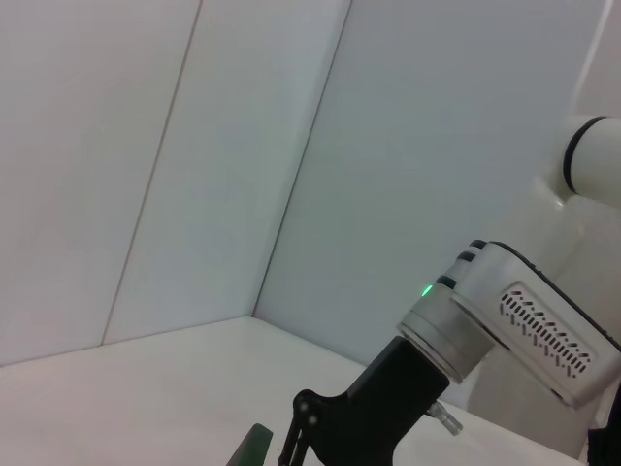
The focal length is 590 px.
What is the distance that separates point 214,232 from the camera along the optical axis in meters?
0.861

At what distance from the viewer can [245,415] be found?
664mm

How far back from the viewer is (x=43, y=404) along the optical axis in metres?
0.549

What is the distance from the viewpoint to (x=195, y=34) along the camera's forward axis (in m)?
0.673

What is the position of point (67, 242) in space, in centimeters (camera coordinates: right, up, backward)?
(-24.0, -0.7, -60.4)

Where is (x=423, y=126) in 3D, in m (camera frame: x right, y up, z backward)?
(0.195, 0.178, -0.967)

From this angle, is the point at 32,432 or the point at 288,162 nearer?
the point at 32,432

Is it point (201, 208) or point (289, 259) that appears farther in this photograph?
point (289, 259)

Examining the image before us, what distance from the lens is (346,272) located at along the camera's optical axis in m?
1.014

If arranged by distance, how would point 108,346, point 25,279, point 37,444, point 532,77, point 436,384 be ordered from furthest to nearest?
point 532,77, point 108,346, point 25,279, point 37,444, point 436,384

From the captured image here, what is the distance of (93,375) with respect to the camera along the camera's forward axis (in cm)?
64.1

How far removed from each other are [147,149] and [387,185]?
452 mm

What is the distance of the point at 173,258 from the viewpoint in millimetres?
787

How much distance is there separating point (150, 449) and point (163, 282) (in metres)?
0.289

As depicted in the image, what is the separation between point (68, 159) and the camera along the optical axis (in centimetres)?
56.8

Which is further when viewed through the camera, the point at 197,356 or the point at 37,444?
the point at 197,356

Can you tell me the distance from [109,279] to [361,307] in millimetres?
461

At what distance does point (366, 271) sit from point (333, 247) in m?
0.071

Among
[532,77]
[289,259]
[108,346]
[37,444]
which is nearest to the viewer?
[37,444]

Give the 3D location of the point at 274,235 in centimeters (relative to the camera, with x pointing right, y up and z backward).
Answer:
(-5.3, 0.0, -105.0)

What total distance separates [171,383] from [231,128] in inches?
13.58

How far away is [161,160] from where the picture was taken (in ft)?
2.275

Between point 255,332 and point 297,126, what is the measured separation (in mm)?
351
